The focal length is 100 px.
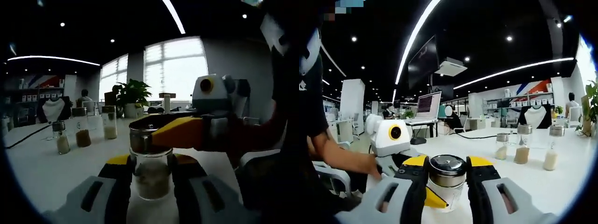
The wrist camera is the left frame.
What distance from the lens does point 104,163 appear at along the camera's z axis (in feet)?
0.580

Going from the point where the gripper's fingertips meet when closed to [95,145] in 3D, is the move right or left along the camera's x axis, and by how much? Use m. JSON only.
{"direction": "left", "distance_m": 0.180}

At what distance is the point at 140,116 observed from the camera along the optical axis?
2.879ft

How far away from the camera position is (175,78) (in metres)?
2.282

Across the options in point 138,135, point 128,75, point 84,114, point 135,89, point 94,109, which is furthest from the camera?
point 128,75

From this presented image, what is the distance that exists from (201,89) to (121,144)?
0.271 meters

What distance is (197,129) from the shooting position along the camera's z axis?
75 mm

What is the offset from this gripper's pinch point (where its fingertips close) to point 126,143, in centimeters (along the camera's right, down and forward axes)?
(-8.2, 5.4, 17.3)

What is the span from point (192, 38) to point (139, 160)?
2911 millimetres

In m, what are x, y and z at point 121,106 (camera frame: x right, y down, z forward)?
(-0.285, -0.046, 0.865)

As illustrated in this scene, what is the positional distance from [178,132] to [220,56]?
8.391 feet

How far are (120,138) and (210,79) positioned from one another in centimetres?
34.2

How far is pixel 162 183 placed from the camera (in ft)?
0.289

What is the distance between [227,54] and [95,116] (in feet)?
9.300

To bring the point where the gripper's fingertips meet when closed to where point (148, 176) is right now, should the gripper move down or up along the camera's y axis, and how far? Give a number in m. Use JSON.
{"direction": "down", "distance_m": 0.018}

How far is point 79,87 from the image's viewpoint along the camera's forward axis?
394.0 centimetres

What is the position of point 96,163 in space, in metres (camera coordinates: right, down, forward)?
(-0.127, 0.116, 0.170)

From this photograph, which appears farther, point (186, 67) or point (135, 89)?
point (186, 67)

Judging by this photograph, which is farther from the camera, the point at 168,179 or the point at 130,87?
the point at 130,87

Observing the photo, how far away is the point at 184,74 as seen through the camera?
2.166m

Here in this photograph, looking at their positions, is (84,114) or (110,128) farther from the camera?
(110,128)

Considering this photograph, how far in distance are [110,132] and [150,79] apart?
247.5cm

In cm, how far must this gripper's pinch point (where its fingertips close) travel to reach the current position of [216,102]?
12.1

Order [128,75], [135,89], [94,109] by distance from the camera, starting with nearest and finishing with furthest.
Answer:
[135,89]
[94,109]
[128,75]

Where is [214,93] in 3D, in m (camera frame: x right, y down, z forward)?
(0.099, -0.030, 0.132)

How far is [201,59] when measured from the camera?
191.1 cm

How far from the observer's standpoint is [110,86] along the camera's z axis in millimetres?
3419
